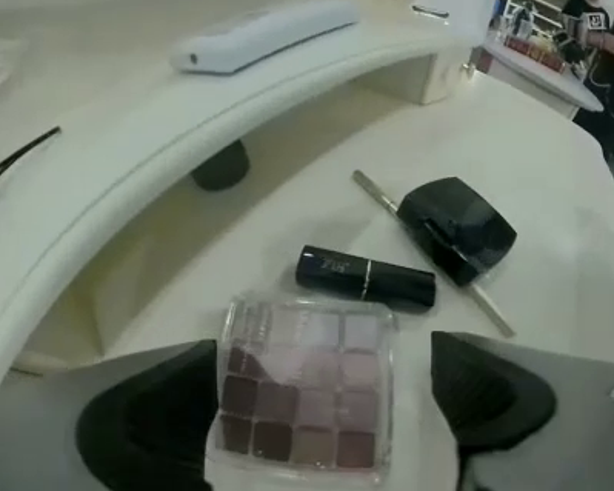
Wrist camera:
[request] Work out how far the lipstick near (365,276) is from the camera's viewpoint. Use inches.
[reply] 4.6in
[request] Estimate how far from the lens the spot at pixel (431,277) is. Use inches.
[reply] 4.6in
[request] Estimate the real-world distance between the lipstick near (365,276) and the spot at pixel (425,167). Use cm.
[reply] 13.1cm
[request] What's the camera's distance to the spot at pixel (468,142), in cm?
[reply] 20.3cm
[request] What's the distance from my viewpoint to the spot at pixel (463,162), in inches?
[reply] 7.3in
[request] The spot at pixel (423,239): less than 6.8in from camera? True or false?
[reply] True
